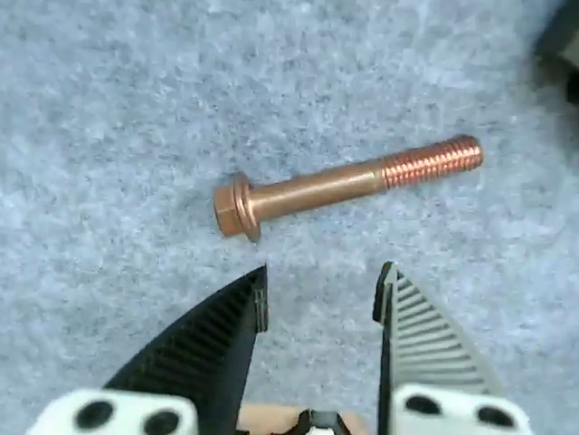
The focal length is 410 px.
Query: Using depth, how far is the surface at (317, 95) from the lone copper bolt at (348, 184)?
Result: 0.026 meters
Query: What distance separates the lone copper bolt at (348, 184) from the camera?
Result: I'd say 0.114 meters.
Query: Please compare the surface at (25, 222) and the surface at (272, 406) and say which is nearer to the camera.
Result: The surface at (25, 222) is in front.
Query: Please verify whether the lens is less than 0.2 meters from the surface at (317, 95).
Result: Yes.
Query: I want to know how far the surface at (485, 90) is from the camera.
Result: 0.103 meters from the camera.
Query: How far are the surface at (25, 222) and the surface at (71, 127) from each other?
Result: approx 0.039 meters
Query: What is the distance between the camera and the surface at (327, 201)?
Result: Somewhere near 0.117 meters.
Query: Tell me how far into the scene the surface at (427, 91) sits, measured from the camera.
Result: Somewhere near 0.104 meters.
